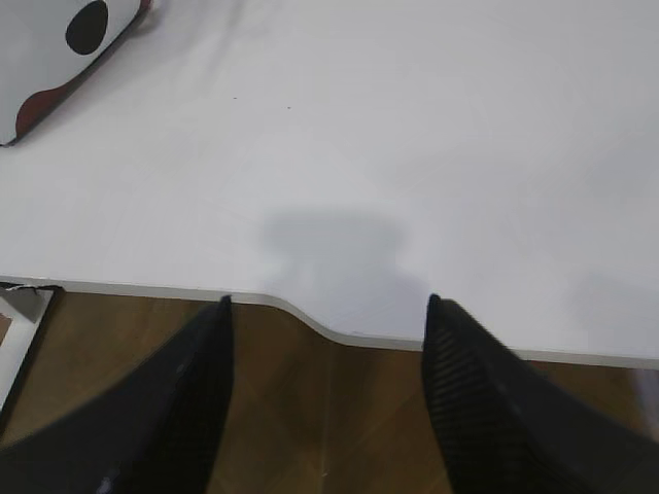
| side shift to align with the curved cut-out at column 88, row 28 | left by 193 mm |
| end effector to the curved cut-out at column 88, row 28 axial | 363 mm |
